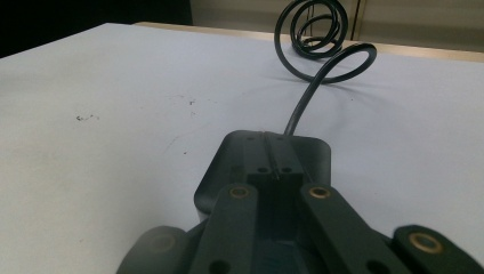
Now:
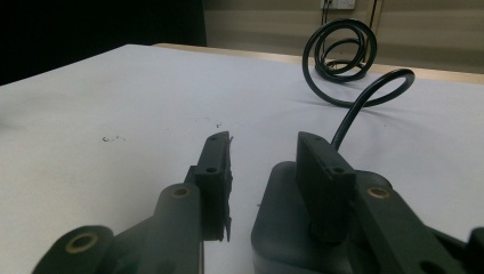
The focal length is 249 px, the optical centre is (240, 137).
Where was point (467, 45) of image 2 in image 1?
[453, 22]
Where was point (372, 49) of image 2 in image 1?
[344, 25]
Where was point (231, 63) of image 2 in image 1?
[209, 41]
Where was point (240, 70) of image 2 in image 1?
[218, 48]
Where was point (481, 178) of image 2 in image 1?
[429, 146]
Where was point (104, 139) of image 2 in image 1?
[78, 118]
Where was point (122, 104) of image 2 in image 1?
[98, 84]
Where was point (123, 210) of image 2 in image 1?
[94, 183]
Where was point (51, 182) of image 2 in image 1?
[25, 159]
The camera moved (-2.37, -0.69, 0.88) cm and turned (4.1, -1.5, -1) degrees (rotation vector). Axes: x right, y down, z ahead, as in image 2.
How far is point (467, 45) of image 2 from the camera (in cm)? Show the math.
Same point in image 1: (453, 22)
Lens distortion: small
Corrected for the turn = (453, 22) rotated by (-4.1, 1.5, 1) degrees = (460, 44)
Parallax in x = 460 - 467 = -7 px, too small to triangulate
Depth ≈ 112.4 cm
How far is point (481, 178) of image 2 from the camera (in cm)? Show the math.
Same point in image 1: (429, 146)
Lens distortion: small
Corrected for the turn = (429, 146) rotated by (-4.1, 1.5, 1) degrees = (440, 168)
Parallax in x = 440 - 481 = -41 px
Pixels from centre = 440 - 240 = 200 px
Depth = (focal length * move right - pixels from centre * move ahead) / parallax = (249 * (-2.37) - 200 * 0.88) / (-41) = (-590.13 - 176) / (-41) = -766.13 / (-41) = 18.7 cm
